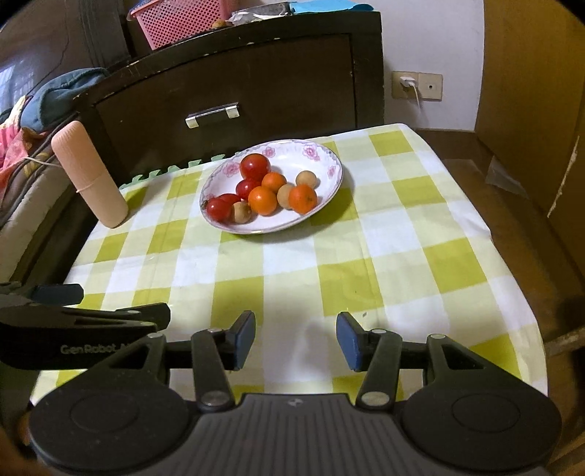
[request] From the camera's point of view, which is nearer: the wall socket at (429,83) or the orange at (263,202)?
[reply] The orange.
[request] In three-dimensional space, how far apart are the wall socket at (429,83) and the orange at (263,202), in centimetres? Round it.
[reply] Around 73 cm.
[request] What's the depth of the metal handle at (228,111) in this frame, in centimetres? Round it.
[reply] Around 37 cm.
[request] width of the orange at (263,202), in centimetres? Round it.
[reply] Around 4 cm.
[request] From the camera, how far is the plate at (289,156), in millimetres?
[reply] Around 379 mm.
